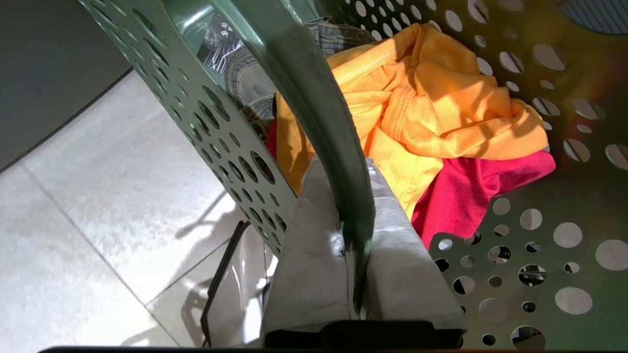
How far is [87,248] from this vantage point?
693mm

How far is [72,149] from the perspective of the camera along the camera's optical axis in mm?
699

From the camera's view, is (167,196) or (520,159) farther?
(167,196)

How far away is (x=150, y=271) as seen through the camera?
2.344ft

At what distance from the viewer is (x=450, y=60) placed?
21.0cm

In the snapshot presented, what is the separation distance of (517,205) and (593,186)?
42 mm

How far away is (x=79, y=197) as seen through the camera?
0.696 metres

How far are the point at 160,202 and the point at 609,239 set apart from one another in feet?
2.443

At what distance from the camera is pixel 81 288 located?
687 mm

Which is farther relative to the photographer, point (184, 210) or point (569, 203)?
point (184, 210)

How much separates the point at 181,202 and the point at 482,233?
0.653m

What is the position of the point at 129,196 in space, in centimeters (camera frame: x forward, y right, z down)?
(71.4, -40.7, 4.4)

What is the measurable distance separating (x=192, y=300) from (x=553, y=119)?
724mm

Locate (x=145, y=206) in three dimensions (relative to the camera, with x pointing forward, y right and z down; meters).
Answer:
(0.718, -0.374, 0.066)

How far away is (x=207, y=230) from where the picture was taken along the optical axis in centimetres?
73.4

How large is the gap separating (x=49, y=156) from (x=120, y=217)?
0.635 feet

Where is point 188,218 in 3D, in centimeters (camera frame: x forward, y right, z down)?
(73.3, -28.4, 9.3)

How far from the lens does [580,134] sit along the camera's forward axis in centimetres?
18.6

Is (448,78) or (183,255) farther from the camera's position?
(183,255)

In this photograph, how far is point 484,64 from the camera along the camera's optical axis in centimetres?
20.7

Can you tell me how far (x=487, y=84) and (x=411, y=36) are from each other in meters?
0.059
